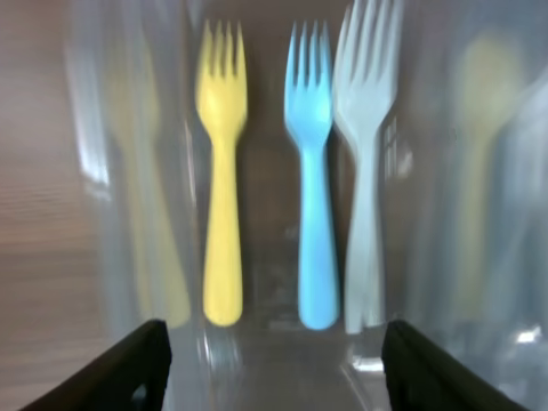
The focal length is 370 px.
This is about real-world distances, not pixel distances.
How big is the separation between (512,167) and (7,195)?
269mm

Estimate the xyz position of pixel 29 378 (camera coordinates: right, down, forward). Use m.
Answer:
(-0.141, 0.100, 0.214)

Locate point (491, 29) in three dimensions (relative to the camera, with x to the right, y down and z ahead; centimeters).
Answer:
(11.0, -9.0, 18.4)

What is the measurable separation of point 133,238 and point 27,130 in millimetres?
76

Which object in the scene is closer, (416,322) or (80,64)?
(80,64)

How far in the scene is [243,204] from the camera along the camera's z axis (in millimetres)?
199

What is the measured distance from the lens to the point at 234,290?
0.662ft

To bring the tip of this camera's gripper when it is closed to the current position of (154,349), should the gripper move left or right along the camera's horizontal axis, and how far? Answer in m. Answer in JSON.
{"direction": "left", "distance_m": 0.028}

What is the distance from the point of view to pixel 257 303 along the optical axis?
0.683 feet

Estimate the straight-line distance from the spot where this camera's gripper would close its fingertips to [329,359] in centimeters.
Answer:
13.5

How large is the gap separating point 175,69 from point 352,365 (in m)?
0.191

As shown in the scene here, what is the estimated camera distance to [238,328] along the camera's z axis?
211mm

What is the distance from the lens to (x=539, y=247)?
20.5 cm

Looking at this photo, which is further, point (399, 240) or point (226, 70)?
point (399, 240)

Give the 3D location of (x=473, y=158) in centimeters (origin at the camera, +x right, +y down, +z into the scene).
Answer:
(10.6, -2.5, 19.4)

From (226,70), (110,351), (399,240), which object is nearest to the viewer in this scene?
(110,351)

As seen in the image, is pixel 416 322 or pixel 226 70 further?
pixel 416 322

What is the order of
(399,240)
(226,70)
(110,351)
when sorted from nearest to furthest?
1. (110,351)
2. (226,70)
3. (399,240)

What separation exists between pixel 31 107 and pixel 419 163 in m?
0.203

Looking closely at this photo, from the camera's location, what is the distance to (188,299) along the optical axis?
207 mm

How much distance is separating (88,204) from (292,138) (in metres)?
0.114

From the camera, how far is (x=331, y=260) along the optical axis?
0.655 feet

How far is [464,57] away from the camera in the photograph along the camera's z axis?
186 millimetres

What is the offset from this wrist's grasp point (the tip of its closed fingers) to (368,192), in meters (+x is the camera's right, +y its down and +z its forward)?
(0.050, -0.041, 0.102)

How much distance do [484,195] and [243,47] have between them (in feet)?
0.492

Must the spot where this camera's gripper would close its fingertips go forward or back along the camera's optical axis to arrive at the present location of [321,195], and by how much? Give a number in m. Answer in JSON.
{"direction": "forward", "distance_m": 0.099}

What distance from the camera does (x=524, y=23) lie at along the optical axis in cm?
18.5
